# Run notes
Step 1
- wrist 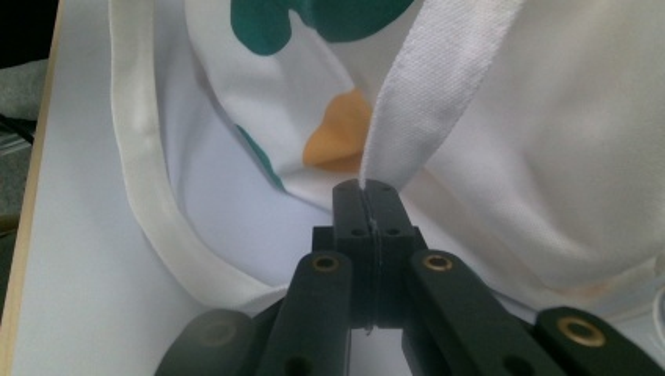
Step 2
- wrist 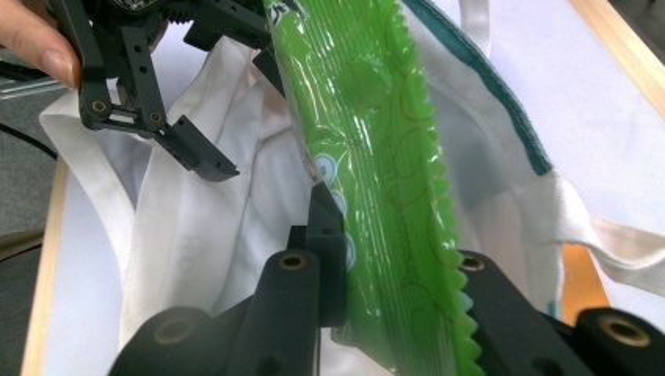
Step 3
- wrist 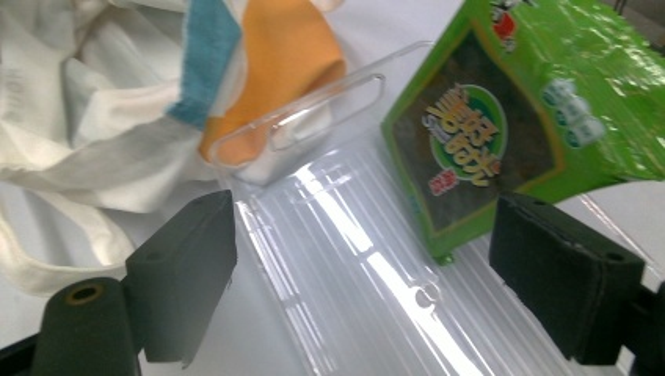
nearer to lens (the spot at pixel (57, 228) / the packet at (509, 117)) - The packet at (509, 117)
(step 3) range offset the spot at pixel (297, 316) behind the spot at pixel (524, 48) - 99 mm
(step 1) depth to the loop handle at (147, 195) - 188 mm
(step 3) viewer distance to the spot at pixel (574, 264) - 68 mm
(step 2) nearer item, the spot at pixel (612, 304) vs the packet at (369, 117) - The packet at (369, 117)
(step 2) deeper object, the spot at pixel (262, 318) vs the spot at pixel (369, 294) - The spot at pixel (369, 294)
